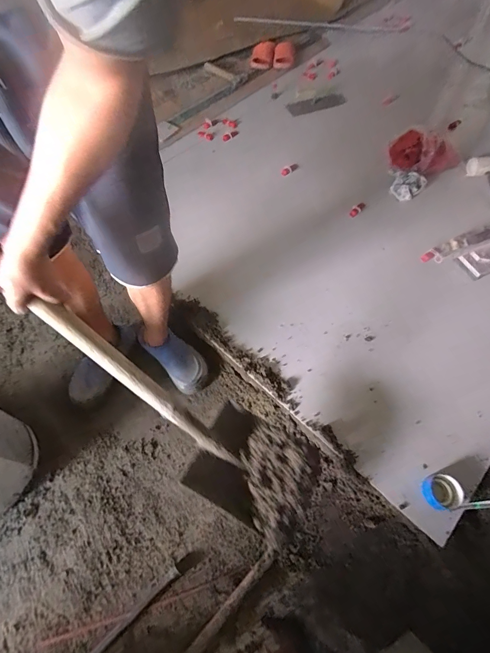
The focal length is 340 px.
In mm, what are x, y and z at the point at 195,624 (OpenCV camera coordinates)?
(-105, 635, 723)

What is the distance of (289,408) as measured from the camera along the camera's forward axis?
2.934ft

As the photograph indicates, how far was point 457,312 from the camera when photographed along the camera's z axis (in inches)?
41.29

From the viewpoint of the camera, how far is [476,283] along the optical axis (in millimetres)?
1076

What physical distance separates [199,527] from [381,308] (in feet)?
2.571

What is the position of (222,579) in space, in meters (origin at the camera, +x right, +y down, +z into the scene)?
(-0.050, 0.570, 0.765)

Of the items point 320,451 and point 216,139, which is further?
point 216,139

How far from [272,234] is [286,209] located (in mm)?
118

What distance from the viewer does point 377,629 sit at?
2.335ft

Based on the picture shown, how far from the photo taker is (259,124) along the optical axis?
1.534 m

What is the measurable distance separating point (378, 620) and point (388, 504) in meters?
0.225

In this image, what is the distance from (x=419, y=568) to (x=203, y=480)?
52.6 cm

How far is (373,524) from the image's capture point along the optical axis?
794 millimetres

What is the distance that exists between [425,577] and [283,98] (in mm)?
1811

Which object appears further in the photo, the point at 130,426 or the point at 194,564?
the point at 130,426

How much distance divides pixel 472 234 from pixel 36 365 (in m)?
1.463

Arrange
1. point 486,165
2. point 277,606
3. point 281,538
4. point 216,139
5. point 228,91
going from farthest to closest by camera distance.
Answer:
point 228,91, point 216,139, point 486,165, point 277,606, point 281,538

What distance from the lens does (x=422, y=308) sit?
3.455ft

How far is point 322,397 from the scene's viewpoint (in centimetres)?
90.6

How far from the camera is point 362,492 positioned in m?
0.819

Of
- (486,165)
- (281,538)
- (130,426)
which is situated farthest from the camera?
(486,165)

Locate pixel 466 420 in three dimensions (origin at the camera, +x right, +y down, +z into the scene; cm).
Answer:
(58.0, 24.5, 88.8)
